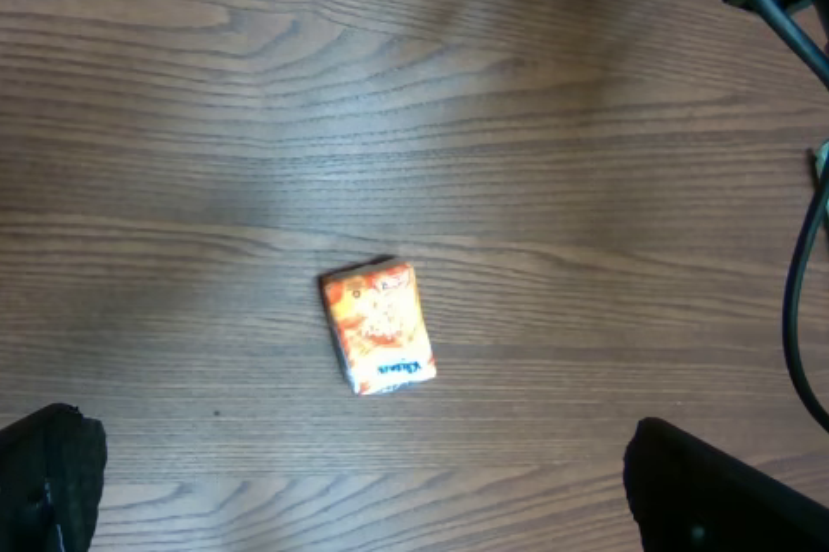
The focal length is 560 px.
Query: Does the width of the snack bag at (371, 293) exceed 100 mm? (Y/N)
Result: N
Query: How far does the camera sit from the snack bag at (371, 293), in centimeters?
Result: 32.5 cm
